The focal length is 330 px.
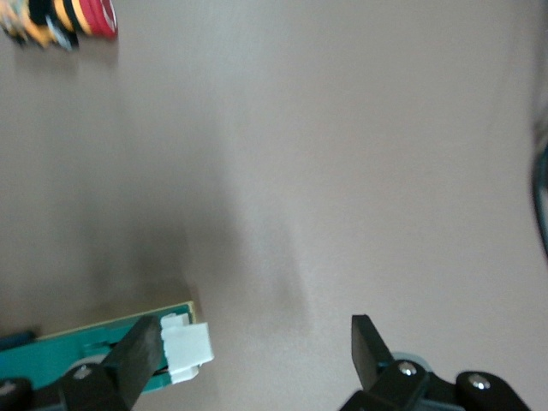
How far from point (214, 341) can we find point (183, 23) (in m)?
0.27

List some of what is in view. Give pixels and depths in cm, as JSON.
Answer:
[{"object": "white lever", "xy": [187, 348], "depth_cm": 20.1}]

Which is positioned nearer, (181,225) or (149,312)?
(149,312)

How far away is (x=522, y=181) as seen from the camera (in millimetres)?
309

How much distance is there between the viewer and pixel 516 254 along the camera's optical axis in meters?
0.30

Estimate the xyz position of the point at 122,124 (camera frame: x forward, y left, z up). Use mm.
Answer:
(268, 125, 67)

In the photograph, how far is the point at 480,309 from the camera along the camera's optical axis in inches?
11.20

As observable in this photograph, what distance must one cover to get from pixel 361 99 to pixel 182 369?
25.7 centimetres

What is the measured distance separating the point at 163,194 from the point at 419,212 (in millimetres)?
219

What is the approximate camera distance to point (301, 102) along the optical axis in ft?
0.95

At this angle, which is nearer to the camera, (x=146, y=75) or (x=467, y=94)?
(x=146, y=75)

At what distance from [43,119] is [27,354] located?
0.569 ft

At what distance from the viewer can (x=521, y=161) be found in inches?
12.27

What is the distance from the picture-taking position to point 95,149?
0.860ft

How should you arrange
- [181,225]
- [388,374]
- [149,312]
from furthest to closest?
1. [181,225]
2. [149,312]
3. [388,374]

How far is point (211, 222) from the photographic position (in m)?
0.27

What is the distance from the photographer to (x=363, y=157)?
29.1cm

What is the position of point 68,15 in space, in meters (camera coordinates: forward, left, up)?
(0.251, 0.159, 0.146)
